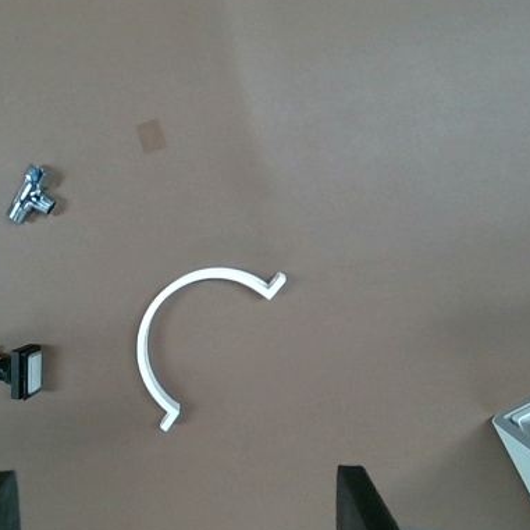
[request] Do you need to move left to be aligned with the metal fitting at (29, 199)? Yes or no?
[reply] Yes.
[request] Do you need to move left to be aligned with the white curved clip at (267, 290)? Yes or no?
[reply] No.
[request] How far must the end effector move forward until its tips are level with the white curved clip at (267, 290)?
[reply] Approx. 37.3 centimeters.
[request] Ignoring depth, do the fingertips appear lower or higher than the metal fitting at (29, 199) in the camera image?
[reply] Lower.
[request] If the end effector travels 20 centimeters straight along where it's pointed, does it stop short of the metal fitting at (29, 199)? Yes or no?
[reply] Yes.
